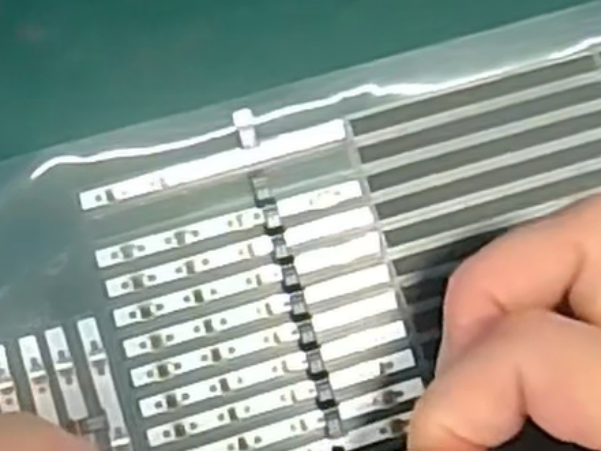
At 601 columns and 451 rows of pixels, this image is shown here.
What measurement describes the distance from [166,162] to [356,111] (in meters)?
0.045

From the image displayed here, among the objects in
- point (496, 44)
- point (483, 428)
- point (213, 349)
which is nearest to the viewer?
point (483, 428)

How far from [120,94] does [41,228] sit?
3.4cm

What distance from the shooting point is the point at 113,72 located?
214 mm

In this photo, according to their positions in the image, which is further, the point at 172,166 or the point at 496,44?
the point at 496,44

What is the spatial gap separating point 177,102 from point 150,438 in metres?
0.073

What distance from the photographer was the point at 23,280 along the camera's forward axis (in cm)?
20.5

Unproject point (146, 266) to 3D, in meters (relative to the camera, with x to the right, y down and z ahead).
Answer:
(-0.033, 0.009, 0.211)

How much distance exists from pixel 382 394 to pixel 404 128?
0.060 metres

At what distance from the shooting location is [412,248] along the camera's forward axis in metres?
0.226

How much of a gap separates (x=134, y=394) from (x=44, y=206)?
44 mm

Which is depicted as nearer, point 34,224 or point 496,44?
point 34,224

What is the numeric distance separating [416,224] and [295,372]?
0.044 m

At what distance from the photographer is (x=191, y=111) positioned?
0.713 feet

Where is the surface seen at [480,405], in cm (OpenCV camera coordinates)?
(3.4, 3.4, 19.1)

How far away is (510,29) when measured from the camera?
0.781 ft

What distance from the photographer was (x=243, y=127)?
0.715ft

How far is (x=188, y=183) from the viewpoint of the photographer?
215mm

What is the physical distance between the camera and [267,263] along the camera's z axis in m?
0.216

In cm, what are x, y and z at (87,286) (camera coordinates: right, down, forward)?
(-4.5, 1.3, 20.7)

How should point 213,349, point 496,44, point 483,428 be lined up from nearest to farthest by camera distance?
1. point 483,428
2. point 213,349
3. point 496,44

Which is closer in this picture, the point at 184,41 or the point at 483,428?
the point at 483,428

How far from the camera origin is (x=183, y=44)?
8.59 inches
